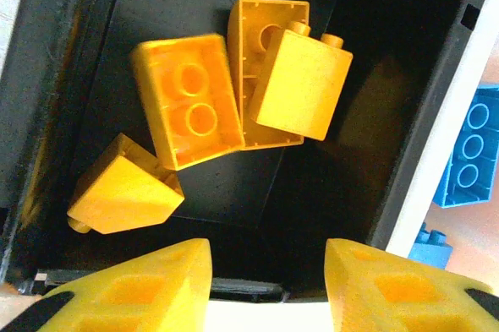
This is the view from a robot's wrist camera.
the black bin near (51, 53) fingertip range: 7.3 centimetres
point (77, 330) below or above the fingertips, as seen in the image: below
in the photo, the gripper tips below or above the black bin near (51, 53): below
